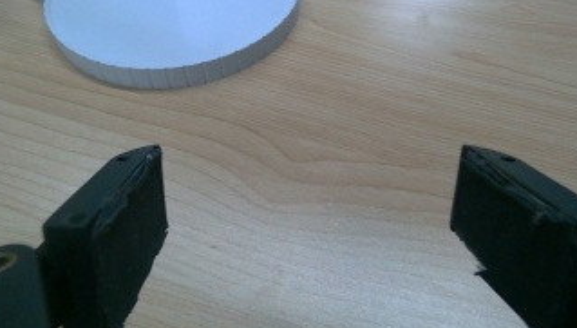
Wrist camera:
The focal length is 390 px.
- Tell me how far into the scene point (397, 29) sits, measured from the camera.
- 9.8 inches
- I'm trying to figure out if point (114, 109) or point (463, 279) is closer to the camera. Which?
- Point (463, 279)
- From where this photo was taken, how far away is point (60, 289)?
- 2.5 inches
